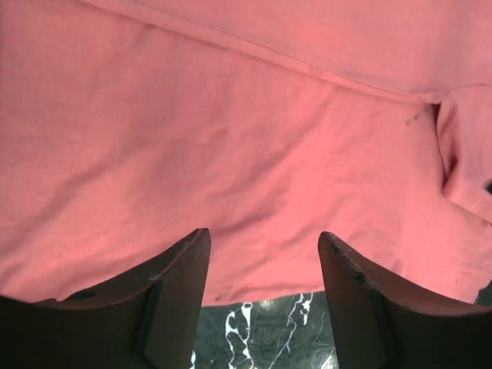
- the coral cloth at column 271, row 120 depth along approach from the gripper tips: 13.4 cm
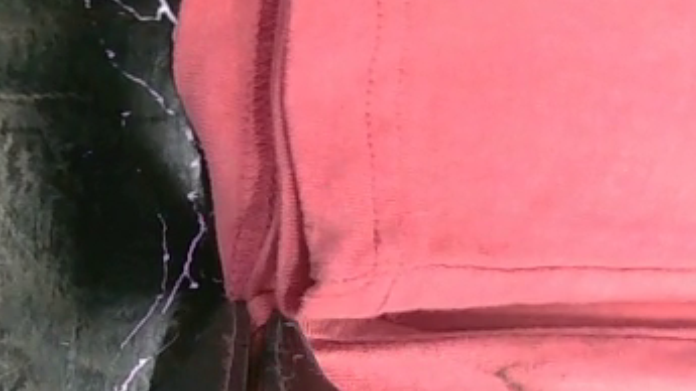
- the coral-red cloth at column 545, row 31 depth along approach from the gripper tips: 5.0 cm
